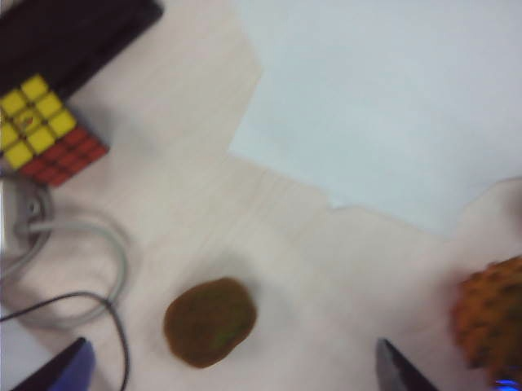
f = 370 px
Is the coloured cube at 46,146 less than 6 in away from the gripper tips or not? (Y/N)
N
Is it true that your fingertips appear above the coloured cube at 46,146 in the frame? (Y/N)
N
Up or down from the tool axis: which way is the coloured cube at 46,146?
down
